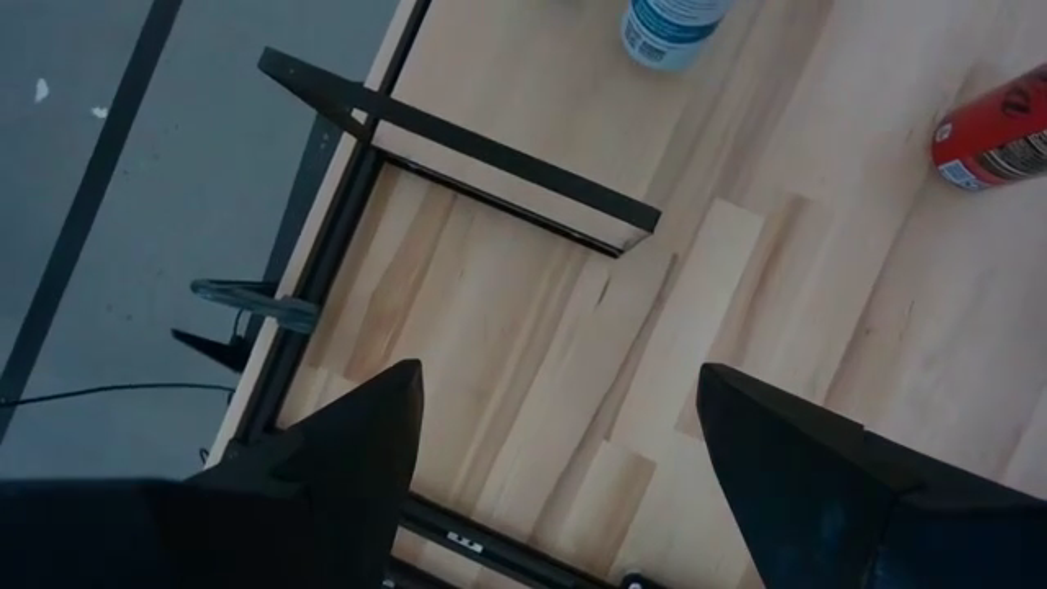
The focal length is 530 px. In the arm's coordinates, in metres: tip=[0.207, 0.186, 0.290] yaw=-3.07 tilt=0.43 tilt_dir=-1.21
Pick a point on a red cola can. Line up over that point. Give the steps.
Red cola can: at (990, 138)
Spot straight below the gripper: (593, 350)
Offset right in the image ≈ 0.253 m
Offset up in the image ≈ 0.137 m
Image right, in the arm's axes = (cos(yaw), sin(yaw)) = (cos(-3.07), sin(-3.07)) = (-0.997, -0.072)
Image up, in the arm's axes = (-sin(yaw), cos(yaw)) = (0.072, -0.997)
Move = offset right × image right + offset up × image up = 0.253 × (-0.997, -0.072) + 0.137 × (0.072, -0.997) = (-0.242, -0.155) m
Target = tip + move = (0.207, 0.186) + (-0.242, -0.155) = (-0.035, 0.031) m
Distance to move = √((-0.242)² + (-0.155)²) = 0.287 m
Lined up before the move (within 0.02 m)? 0.287 ≥ 0.02, so no
